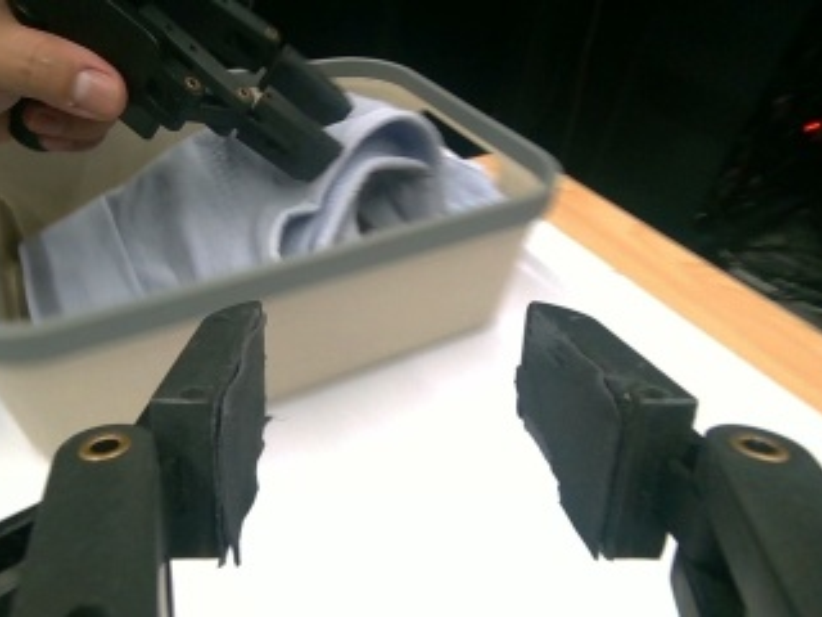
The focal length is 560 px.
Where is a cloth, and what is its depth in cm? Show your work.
Location: (211, 214)
Edges: (22, 255), (439, 143)
Apparent size = √((439 - 22)² + (255 - 143)²) = 432 px
Real size ≈ 22.3 cm
Depth = focal length × real size / apparent size = 560 × 22.3 / 432 = 28.9 cm
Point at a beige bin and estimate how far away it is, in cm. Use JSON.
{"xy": [378, 296], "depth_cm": 24.9}
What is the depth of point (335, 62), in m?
0.374
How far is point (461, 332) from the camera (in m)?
0.308
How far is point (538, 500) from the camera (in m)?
0.232
